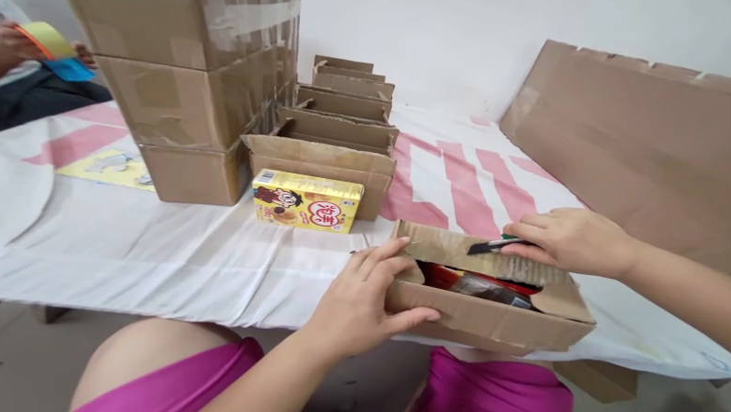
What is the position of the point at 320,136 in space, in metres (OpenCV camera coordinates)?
(-0.075, -0.156, 0.495)

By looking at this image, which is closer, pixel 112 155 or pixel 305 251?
pixel 305 251

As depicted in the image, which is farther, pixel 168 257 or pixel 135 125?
pixel 168 257

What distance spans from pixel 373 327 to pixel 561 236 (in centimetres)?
21.5

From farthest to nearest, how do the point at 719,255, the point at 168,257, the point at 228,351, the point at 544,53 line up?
the point at 544,53 → the point at 719,255 → the point at 168,257 → the point at 228,351

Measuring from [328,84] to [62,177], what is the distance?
1.805ft

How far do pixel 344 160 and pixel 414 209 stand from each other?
0.24m

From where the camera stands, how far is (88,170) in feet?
1.85

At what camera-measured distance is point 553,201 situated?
70.9 centimetres

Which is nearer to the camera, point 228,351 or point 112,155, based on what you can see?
point 228,351

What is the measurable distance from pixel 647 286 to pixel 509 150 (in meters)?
0.83

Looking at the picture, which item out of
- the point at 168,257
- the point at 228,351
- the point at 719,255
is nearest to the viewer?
the point at 228,351

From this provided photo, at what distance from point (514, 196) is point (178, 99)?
70.0 centimetres

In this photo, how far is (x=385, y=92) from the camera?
727 millimetres

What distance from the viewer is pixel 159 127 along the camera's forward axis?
0.39 metres

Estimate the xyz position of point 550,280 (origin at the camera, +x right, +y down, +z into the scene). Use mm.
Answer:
(218, 115, 335)

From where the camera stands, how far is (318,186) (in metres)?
0.44

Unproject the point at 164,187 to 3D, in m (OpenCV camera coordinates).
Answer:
(-0.308, -0.040, 0.479)

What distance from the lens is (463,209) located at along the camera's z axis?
0.62 meters

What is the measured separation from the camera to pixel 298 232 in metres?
0.50

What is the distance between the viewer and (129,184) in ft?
1.80

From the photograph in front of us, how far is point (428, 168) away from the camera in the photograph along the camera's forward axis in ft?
2.43

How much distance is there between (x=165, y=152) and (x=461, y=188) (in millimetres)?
580
